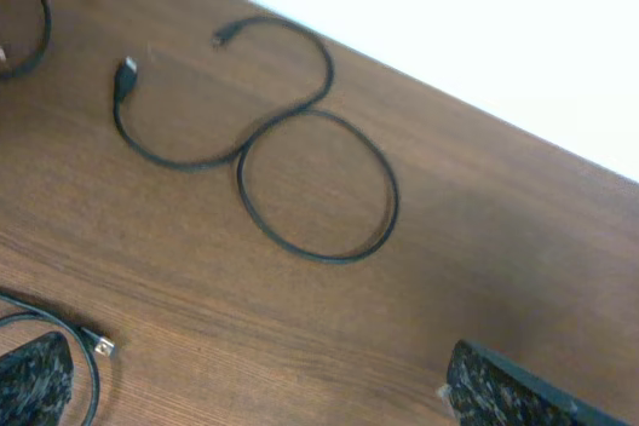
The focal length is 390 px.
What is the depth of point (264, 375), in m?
0.34
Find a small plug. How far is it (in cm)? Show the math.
Pixel: (126, 76)
Edge pixels: (125, 58), (125, 97)
Size in the image = 97 - 58 = 39 px
True size ≈ 4.1 cm
Depth = focal length × true size / size in the image = 390 × 4.1 / 39 = 41.0 cm
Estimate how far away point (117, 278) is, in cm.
33.9
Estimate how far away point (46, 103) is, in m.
0.39
